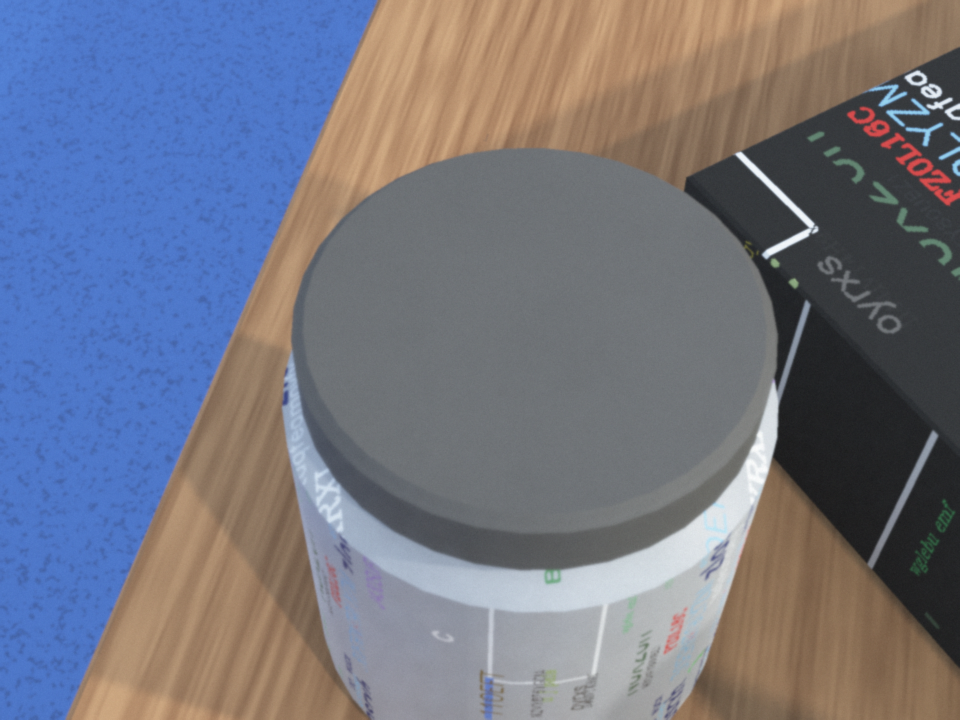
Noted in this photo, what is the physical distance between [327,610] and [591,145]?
0.557ft

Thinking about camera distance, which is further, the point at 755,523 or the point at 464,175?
the point at 755,523

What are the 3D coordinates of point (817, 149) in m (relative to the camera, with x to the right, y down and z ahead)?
(0.073, -0.045, 0.299)

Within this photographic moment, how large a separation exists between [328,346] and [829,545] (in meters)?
0.142

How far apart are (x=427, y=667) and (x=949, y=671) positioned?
119 millimetres

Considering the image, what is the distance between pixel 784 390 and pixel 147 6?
1.458 metres

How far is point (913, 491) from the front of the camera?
0.892 feet

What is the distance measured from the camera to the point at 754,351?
21.1cm

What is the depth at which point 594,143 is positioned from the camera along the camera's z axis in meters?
0.376

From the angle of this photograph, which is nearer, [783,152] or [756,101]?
[783,152]

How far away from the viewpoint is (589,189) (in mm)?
231

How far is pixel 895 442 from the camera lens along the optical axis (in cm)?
27.0

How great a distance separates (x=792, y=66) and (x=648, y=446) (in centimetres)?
22.6

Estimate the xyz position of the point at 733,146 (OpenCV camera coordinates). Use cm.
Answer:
(6.9, -5.8, 37.6)

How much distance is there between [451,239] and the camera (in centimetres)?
22.4

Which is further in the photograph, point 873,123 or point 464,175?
point 873,123

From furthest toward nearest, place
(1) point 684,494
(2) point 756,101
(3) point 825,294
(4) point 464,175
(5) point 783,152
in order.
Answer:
(2) point 756,101
(5) point 783,152
(3) point 825,294
(4) point 464,175
(1) point 684,494

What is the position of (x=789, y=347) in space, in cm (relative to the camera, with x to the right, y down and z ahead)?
(6.4, -0.3, 28.9)

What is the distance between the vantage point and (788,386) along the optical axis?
0.971ft

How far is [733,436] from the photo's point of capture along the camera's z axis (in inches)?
7.97

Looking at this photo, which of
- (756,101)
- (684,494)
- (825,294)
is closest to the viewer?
(684,494)

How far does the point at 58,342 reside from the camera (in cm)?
132.8

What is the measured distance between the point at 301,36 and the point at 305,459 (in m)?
1.433
